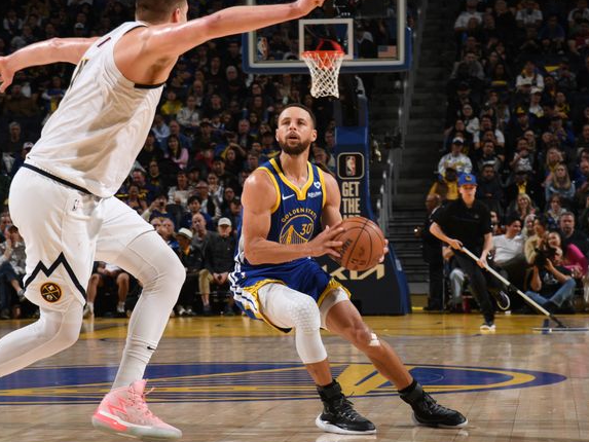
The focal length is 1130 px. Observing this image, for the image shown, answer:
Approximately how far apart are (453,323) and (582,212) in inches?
142

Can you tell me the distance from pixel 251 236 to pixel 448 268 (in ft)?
33.1

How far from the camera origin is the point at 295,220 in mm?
6196

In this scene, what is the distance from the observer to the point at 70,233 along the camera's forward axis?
501 centimetres

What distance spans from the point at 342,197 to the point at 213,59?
637cm

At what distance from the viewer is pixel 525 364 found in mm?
9007

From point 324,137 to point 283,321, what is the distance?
1247 centimetres

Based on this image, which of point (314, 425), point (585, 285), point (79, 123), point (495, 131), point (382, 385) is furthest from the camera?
point (495, 131)

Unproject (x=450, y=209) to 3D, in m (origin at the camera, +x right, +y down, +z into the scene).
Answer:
(1.82, -0.14, 13.17)

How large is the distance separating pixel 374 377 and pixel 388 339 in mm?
3497

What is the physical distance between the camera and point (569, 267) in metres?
15.2

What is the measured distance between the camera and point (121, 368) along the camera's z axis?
5318mm

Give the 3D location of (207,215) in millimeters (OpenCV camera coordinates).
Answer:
(-1286, -84, 16673)

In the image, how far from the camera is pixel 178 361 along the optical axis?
959cm

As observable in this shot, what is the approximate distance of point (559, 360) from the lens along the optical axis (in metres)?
9.25

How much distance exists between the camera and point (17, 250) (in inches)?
629

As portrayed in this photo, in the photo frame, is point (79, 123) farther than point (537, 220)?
No

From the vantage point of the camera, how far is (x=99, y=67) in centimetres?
502

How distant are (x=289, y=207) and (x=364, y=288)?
8.91 metres

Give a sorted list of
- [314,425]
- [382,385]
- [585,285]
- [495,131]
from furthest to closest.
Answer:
[495,131] > [585,285] > [382,385] > [314,425]

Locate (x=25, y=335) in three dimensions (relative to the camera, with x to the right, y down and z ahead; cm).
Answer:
(-122, 52, 515)

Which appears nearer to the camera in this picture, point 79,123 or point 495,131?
point 79,123

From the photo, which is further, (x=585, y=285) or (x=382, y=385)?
(x=585, y=285)
